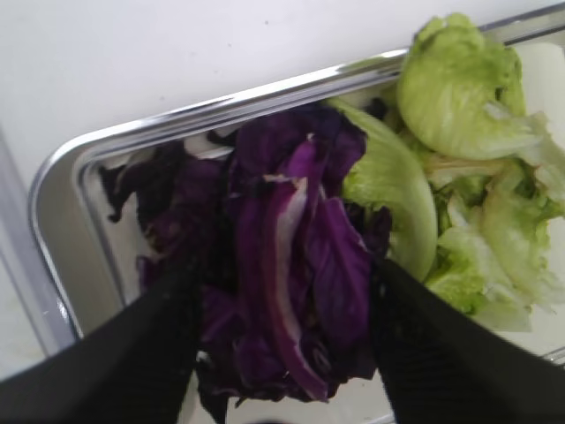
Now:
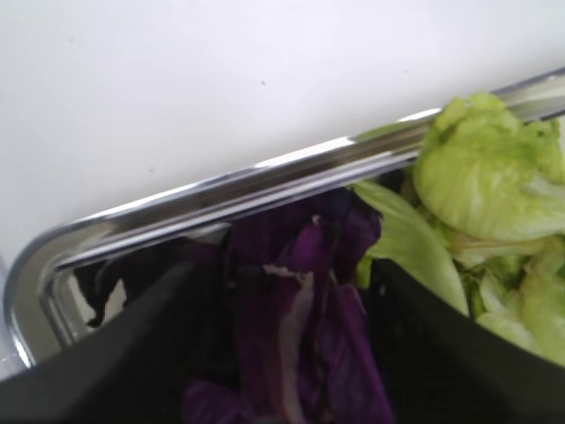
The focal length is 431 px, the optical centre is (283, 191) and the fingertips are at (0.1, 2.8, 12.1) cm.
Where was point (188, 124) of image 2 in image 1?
[195, 55]
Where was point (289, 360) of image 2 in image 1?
[283, 254]
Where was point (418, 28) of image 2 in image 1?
out of view
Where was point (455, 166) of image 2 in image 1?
[432, 80]
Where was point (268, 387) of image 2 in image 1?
[263, 283]
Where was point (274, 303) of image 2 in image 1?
[272, 205]
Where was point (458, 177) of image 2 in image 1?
[434, 91]
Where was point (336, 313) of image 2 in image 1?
[323, 222]
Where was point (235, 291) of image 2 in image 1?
[236, 200]
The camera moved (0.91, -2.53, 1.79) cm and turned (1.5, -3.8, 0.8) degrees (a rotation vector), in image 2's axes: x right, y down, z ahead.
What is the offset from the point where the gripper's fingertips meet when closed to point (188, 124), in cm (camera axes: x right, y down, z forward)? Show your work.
Match in image 1: (195, 55)
Lens distortion: small
Corrected for the turn = (195, 55) rotated by (-1.5, 3.8, -0.8) degrees = (223, 70)
Disparity in y = 70 − 124 = -54 px
Pixels from centre = 70 − 191 = -121 px
Depth = (focal length × move down − pixels from centre × move ahead) ÷ disparity = (431 × (-2.53) − (-121) × 1.79) ÷ (-54) = (-1090.43 − (-216.59)) ÷ (-54) = -873.84 ÷ (-54) = 16.2 cm
Right of the camera = (x − centre x) × depth ÷ focal length = (188 − 283) × 16.2 ÷ 431 = -3.6 cm
Down from the camera = (y − centre y) × depth ÷ focal length = (124 − 191) × 16.2 ÷ 431 = -2.5 cm
Offset = (right, down, depth) − fingertips = (-3.6, -2.5, 16.2) − (0.1, 2.8, 12.1) = (-3.7, -5.3, 4.1) cm
Between the fingers? no
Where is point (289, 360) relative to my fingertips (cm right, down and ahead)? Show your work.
Match in image 1: (283, 254)
Lens distortion: small
Corrected for the turn = (283, 254) rotated by (-1.5, 3.8, -0.8) degrees = (313, 266)
Disparity in y = 266 − 360 = -94 px
Pixels from centre = 266 − 191 = 75 px
Depth = (focal length × move down − pixels from centre × move ahead) ÷ disparity = (431 × (-2.53) − 75 × 1.79) ÷ (-94) = (-1090.43 − 134.25) ÷ (-94) = -1224.68 ÷ (-94) = 13.0 cm
Right of the camera = (x − centre x) × depth ÷ focal length = (289 − 283) × 13.0 ÷ 431 = 0.2 cm
Down from the camera = (y − centre y) × depth ÷ focal length = (360 − 191) × 13.0 ÷ 431 = 5.1 cm
Offset = (right, down, depth) − fingertips = (0.2, 5.1, 13.0) − (0.1, 2.8, 12.1) = (0.1, 2.3, 0.9) cm
Between the fingers? no
